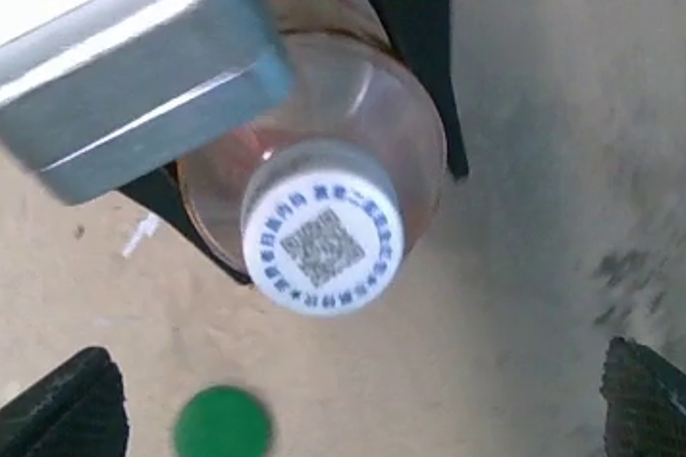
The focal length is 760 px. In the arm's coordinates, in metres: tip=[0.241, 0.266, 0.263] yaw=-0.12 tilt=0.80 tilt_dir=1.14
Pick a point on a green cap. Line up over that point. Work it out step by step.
Green cap: at (222, 432)
Spot straight below the gripper: (188, 348)
Error right in the image ~ 0.016 m
Error up in the image ~ -0.034 m
Image right, in the arm's axes = (cos(yaw), sin(yaw)) = (cos(-0.12), sin(-0.12)) = (0.993, -0.120)
Image up, in the arm's axes = (-sin(yaw), cos(yaw)) = (0.120, 0.993)
Move = error right * image right + error up * image up = 0.016 * (0.993, -0.120) + (-0.034) * (0.120, 0.993) = (0.012, -0.036) m
Goal = tip + move = (0.241, 0.266) + (0.012, -0.036) = (0.253, 0.230) m
Distance to move = sqrt(0.012**2 + (-0.036)**2) = 0.038 m
Lined up to begin with (within 0.02 m)? 0.038 >= 0.02, so no
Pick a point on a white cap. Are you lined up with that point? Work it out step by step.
White cap: at (320, 207)
Spot straight below the gripper: (188, 348)
Error right in the image ~ 0.003 m
Error up in the image ~ 0.028 m
Image right, in the arm's axes = (cos(yaw), sin(yaw)) = (cos(-0.12), sin(-0.12)) = (0.993, -0.120)
Image up, in the arm's axes = (-sin(yaw), cos(yaw)) = (0.120, 0.993)
Move = error right * image right + error up * image up = 0.003 * (0.993, -0.120) + 0.028 * (0.120, 0.993) = (0.006, 0.027) m
Goal = tip + move = (0.241, 0.266) + (0.006, 0.027) = (0.247, 0.293) m
Distance to move = sqrt(0.006**2 + 0.027**2) = 0.028 m
Lined up (within 0.02 m)? 0.028 >= 0.02, so no
